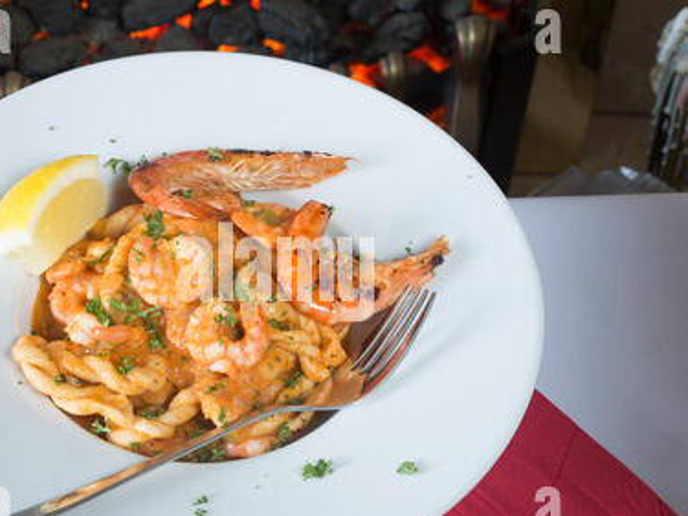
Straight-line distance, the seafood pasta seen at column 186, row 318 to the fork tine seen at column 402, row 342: 9.0cm.
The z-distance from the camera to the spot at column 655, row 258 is 61.3cm.
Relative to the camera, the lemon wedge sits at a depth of 52.6cm.
